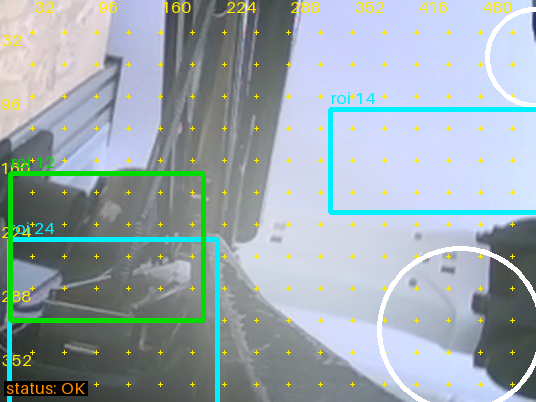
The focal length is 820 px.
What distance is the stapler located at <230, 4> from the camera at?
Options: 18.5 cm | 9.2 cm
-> 18.5 cm
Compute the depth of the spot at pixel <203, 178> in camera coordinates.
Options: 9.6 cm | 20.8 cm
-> 20.8 cm
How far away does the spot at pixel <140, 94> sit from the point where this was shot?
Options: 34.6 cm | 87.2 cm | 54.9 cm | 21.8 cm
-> 87.2 cm
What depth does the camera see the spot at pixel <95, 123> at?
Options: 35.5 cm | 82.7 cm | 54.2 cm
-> 82.7 cm
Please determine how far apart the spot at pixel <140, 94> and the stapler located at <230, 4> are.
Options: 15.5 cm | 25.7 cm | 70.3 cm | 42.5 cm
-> 70.3 cm
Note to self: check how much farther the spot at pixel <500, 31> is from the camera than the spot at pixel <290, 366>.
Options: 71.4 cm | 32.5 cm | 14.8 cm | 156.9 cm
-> 71.4 cm
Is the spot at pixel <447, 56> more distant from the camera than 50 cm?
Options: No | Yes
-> Yes
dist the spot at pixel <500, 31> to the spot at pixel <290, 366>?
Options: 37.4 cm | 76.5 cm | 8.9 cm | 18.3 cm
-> 76.5 cm
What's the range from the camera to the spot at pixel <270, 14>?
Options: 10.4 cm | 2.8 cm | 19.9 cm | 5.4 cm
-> 19.9 cm
